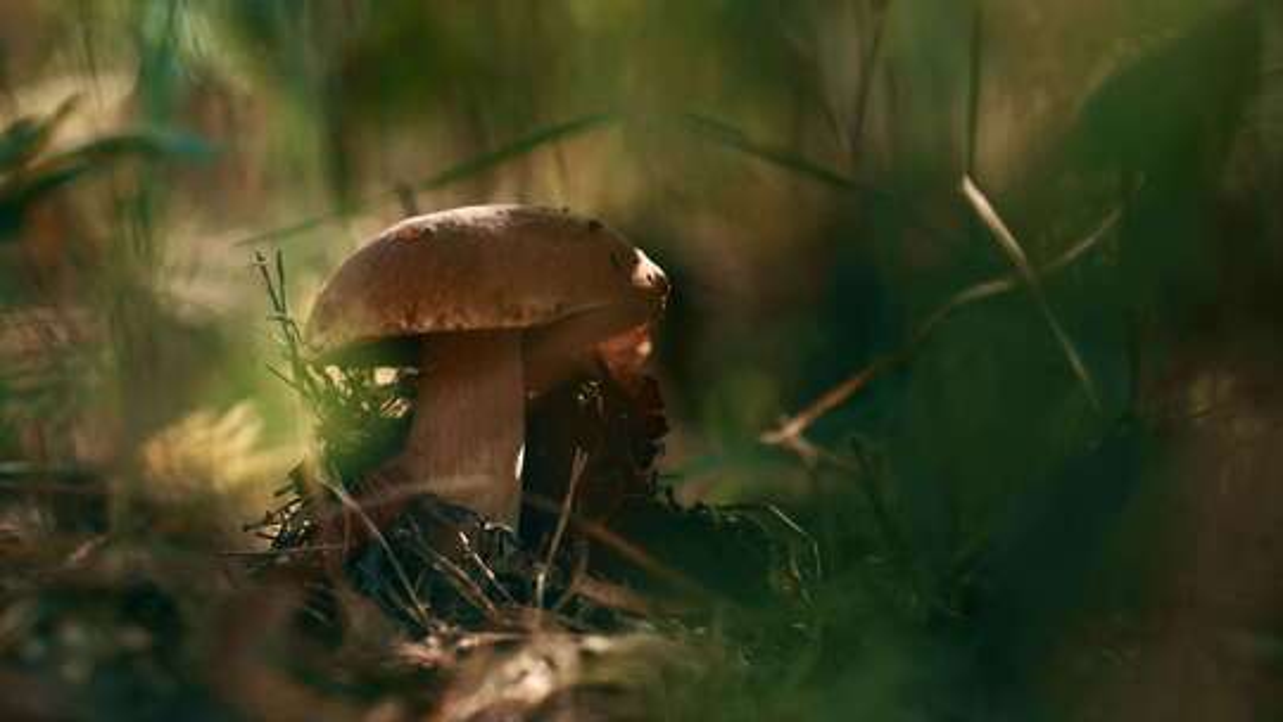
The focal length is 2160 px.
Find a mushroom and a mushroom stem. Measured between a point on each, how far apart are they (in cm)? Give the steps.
Mushroom: at (485, 333), depth: about 57.1 cm
Mushroom stem: at (469, 423), depth: about 56.8 cm
Offset in the image plane: about 2.4 cm
Depth offset = 57.1 - 56.8 = 0.3 cm
Total distance = sqrt(offset in the image plane^2 + depth offset^2) = sqrt(2.4^2 + 0.3^2) = 2.4 cm
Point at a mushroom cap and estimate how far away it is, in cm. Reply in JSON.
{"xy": [481, 276], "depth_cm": 52.6}
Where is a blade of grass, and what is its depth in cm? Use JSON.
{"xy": [447, 174], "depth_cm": 46.2}
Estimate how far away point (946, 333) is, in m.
0.43
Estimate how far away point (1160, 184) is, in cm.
40.4
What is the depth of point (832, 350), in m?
0.51
